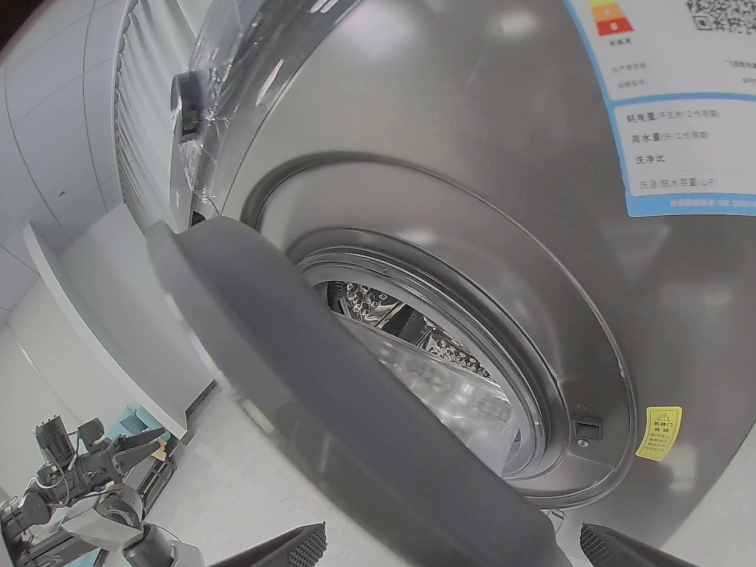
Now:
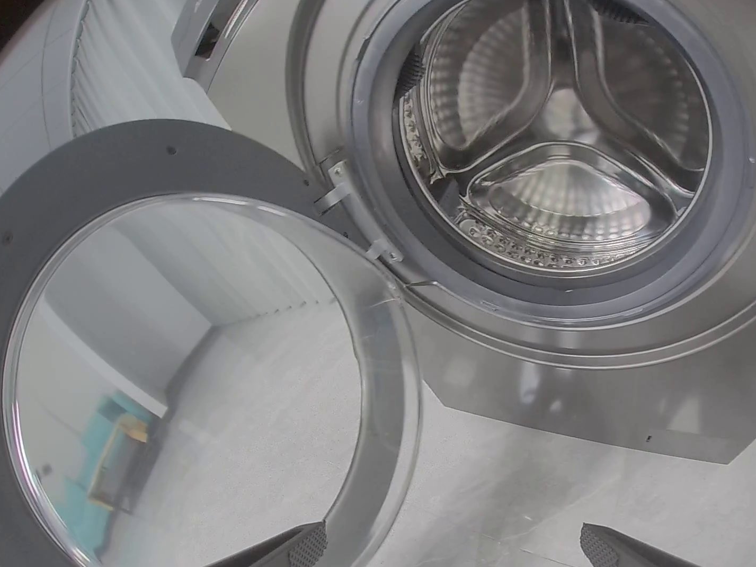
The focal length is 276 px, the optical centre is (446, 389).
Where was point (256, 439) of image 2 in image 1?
[261, 481]
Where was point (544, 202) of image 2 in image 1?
hidden
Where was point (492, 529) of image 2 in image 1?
out of view
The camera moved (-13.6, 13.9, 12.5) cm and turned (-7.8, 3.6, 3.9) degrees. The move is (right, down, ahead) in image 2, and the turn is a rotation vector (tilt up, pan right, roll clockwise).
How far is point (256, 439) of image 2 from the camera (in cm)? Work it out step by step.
Match in image 1: (261, 481)
Lens distortion: too large to triangulate
Depth by eye ≈ 100.8 cm
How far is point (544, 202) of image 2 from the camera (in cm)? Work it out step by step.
Match in image 1: hidden, so can't triangulate
Depth by eye ≈ 41.3 cm
